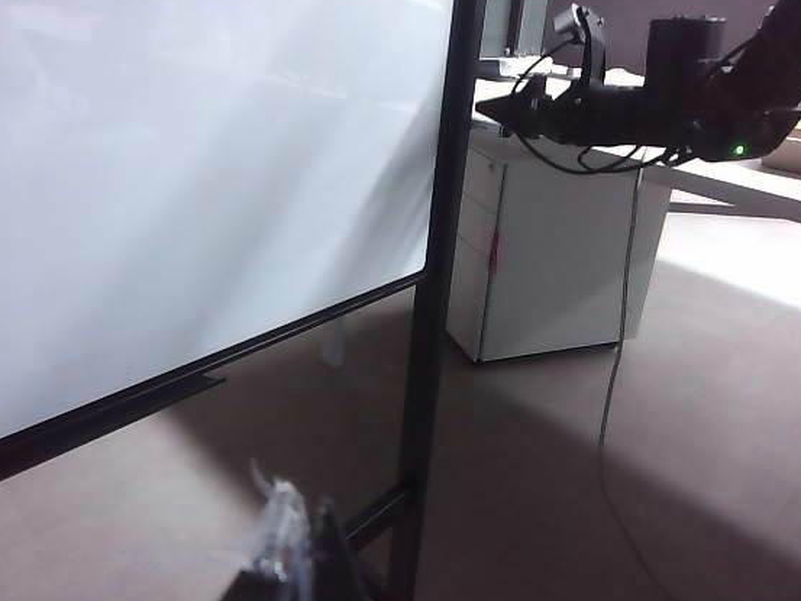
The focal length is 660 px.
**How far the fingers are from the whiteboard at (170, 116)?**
Approximately 0.428 meters.

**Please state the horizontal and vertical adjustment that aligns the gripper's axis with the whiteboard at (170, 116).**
Left by 0.139 meters, down by 0.059 meters.

